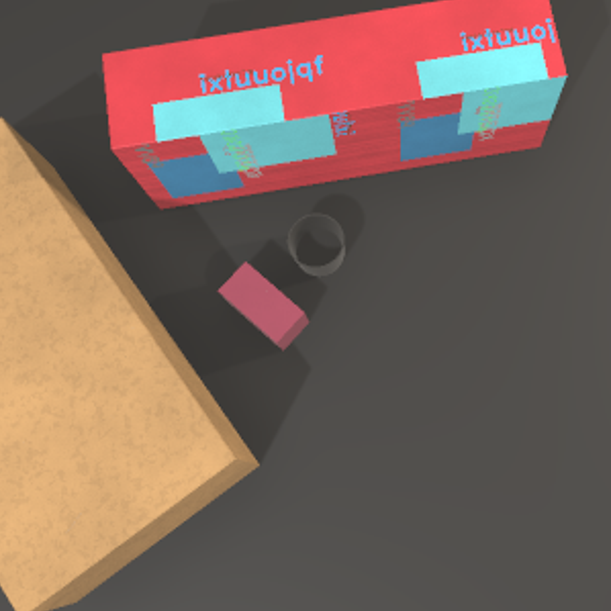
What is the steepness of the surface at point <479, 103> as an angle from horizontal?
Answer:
~90 degrees
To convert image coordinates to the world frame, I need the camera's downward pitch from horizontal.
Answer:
~76 degrees
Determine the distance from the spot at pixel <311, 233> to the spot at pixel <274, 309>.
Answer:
~0.06 m
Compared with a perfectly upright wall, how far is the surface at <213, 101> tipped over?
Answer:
~90 degrees
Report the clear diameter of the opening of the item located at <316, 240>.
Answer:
~0.03 m
